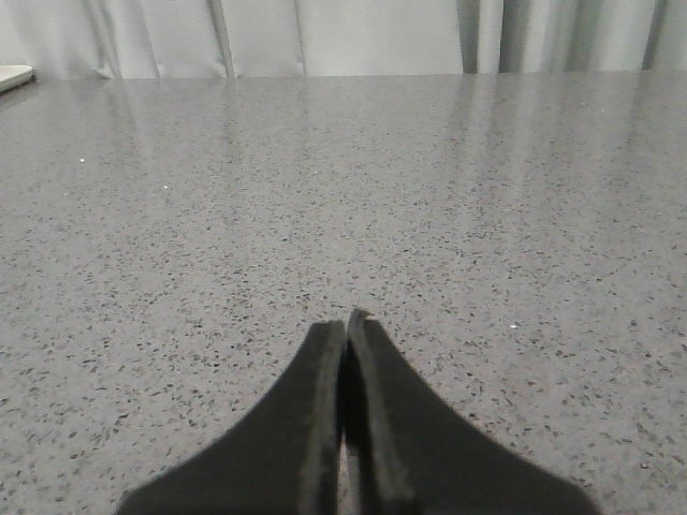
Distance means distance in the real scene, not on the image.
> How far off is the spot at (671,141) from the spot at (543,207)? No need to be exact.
18 centimeters
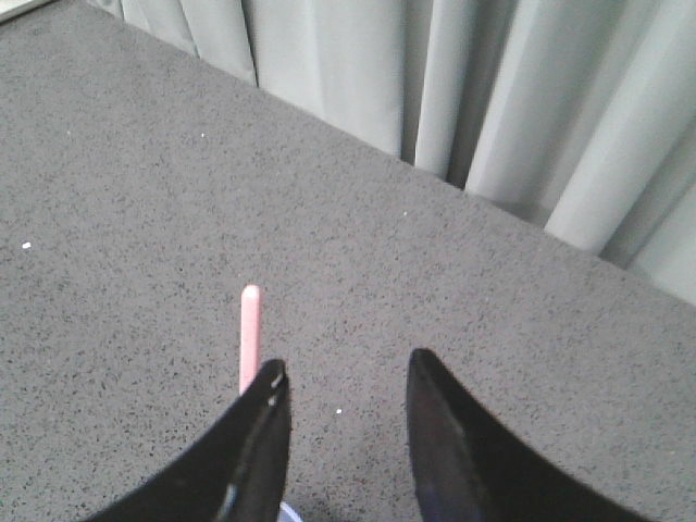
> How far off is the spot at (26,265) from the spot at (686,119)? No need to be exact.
52 centimeters
